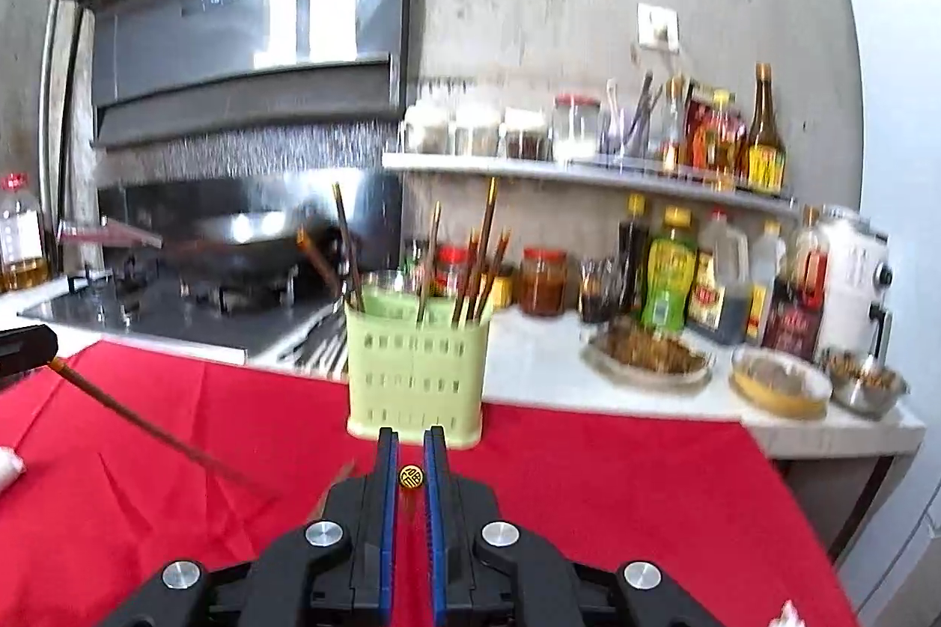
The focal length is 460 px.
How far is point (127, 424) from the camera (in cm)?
45.8
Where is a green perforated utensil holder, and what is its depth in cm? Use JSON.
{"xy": [412, 380], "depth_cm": 45.2}
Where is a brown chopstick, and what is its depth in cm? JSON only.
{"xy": [358, 299], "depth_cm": 45.3}
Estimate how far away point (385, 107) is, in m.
0.837
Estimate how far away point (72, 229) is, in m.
0.590
